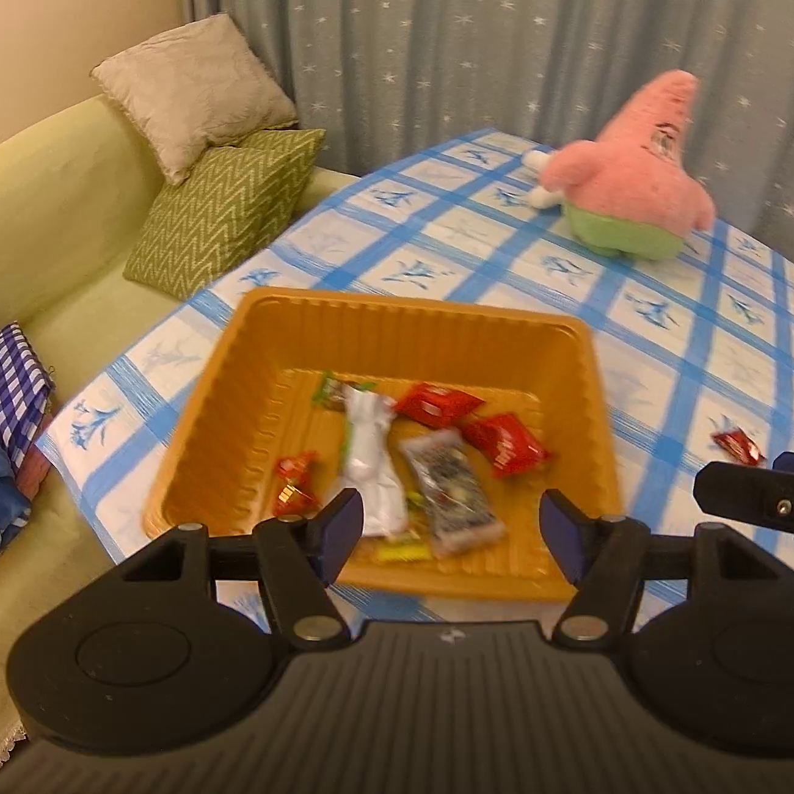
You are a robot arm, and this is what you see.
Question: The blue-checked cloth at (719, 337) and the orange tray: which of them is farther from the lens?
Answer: the blue-checked cloth

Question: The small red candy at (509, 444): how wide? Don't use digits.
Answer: five centimetres

